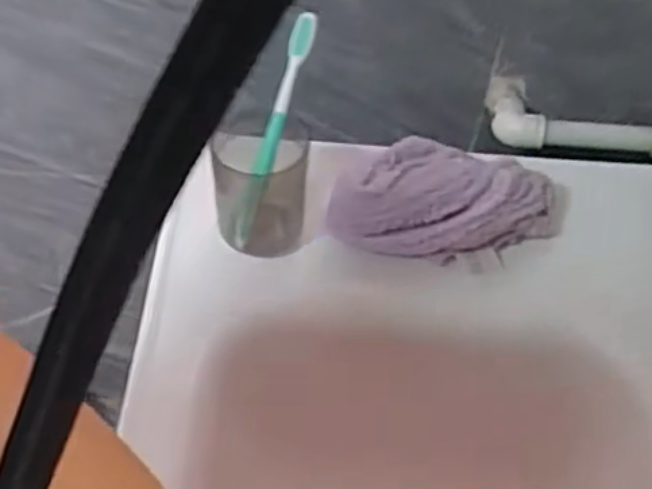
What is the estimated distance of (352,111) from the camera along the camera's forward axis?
983mm

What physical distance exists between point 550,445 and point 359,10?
0.480 m

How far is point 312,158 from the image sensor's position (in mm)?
759

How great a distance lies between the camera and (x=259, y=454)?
662 mm

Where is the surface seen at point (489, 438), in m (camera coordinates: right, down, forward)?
(0.129, 0.153, 0.646)

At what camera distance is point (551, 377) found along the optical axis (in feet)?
2.120

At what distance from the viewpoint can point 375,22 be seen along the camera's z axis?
86.8 centimetres

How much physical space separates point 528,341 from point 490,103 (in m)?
0.366

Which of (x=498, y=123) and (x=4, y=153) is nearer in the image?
(x=498, y=123)

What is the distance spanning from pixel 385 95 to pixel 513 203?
346mm

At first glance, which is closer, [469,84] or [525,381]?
[525,381]

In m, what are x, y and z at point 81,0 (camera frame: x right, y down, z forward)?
(-0.270, -0.270, 0.887)

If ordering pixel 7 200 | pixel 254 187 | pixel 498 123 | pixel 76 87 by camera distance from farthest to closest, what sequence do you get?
1. pixel 7 200
2. pixel 76 87
3. pixel 498 123
4. pixel 254 187

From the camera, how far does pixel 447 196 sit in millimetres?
638

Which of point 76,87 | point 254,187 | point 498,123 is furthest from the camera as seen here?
point 76,87

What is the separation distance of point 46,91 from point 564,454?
2.381 ft

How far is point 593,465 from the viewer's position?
61.9 centimetres

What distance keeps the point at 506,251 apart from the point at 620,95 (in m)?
0.317

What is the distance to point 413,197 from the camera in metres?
0.635

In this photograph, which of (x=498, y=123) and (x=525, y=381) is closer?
(x=525, y=381)

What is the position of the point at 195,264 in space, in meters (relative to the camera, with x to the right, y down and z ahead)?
(-0.108, 0.016, 0.662)

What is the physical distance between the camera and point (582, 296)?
66.9 cm

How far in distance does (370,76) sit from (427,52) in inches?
2.81
